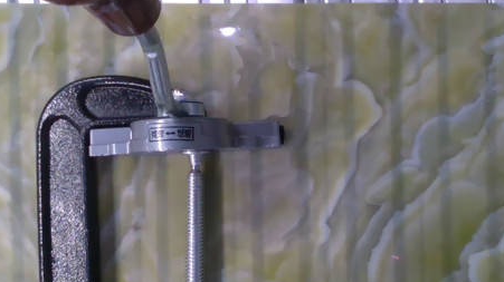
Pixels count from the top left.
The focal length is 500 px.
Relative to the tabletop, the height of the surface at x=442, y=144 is 0 in.
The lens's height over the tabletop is 16 in.
